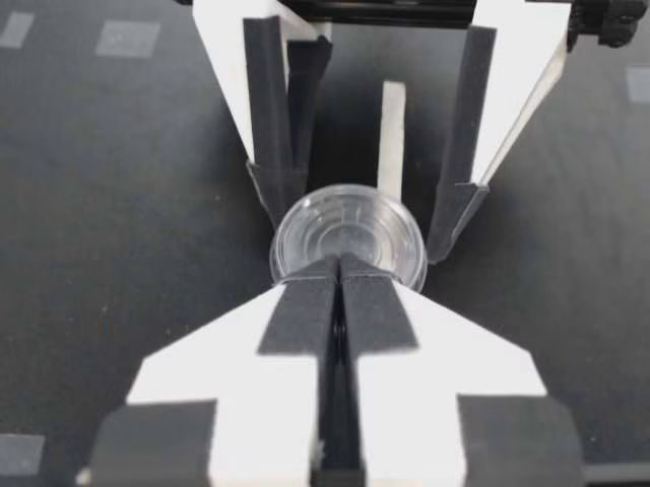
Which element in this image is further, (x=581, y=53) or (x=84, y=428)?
(x=581, y=53)

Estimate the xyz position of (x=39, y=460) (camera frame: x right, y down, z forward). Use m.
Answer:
(-0.089, 0.064, 0.188)

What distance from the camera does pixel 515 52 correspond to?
0.151 metres

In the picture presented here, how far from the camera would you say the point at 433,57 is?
0.870ft

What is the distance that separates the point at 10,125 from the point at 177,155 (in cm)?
6.5

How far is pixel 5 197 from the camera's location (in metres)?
0.228

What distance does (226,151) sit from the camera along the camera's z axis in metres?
0.240

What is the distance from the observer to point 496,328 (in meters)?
0.212

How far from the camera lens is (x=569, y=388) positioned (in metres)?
0.205

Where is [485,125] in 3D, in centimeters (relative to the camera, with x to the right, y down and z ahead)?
(3.4, -2.8, 15.8)

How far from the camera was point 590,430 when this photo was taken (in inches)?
7.82

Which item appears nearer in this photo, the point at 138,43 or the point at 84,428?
the point at 84,428

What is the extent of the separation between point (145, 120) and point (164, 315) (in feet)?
0.264

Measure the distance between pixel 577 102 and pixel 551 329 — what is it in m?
0.098

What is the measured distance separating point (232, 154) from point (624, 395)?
15.6 cm

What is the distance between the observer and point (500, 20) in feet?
0.493

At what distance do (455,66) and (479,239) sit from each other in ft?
0.259

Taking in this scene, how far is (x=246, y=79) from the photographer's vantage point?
0.576ft

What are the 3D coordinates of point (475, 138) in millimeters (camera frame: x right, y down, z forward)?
(32, -25, 160)
